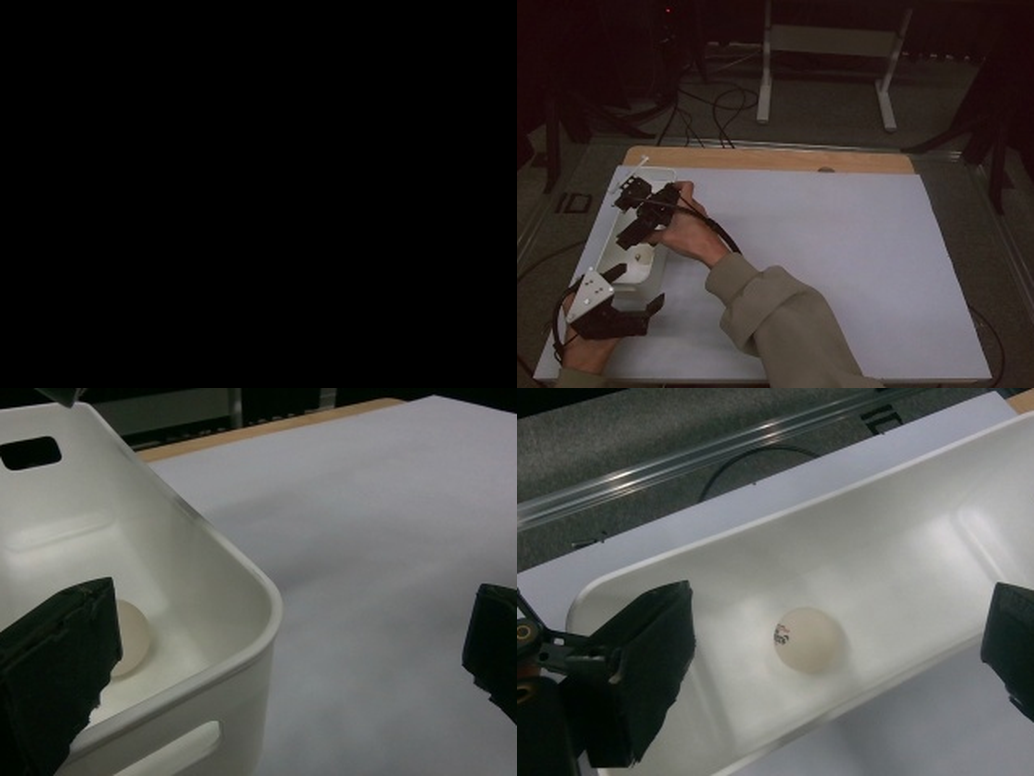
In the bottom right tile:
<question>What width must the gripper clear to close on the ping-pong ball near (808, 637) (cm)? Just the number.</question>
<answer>5.1</answer>
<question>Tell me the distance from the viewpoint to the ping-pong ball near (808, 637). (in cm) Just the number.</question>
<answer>24.4</answer>
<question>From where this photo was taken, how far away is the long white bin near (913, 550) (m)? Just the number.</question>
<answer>0.269</answer>
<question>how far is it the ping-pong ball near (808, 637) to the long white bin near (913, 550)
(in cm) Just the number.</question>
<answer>10.5</answer>
